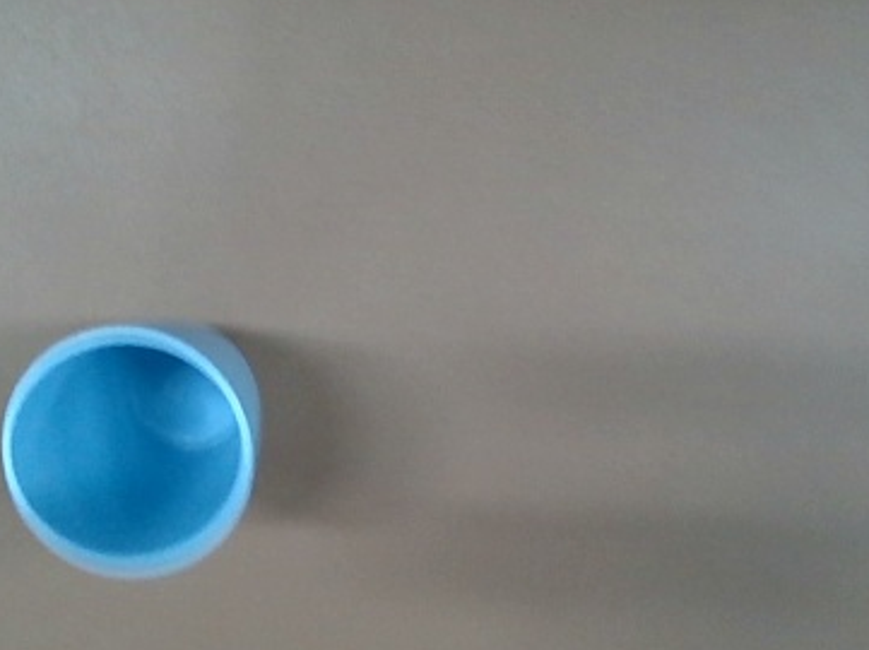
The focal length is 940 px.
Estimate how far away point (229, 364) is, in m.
0.33
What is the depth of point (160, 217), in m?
0.39
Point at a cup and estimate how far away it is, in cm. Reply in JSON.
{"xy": [128, 451], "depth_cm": 37.4}
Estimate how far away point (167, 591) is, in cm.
41.0
